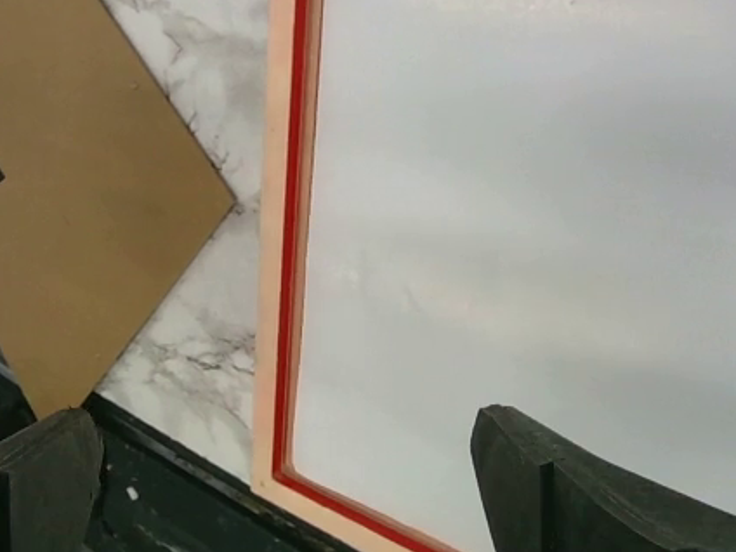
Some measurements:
> How far off is point (68, 224) from whoever took this picture, in millimeters?
466 mm.
> Order point (684, 105) and point (150, 354) by distance to the camera: which is closest?
Point (684, 105) is nearer the lens.
> What's the z-distance of point (188, 521) from the camera, in millimeters?
465 mm.
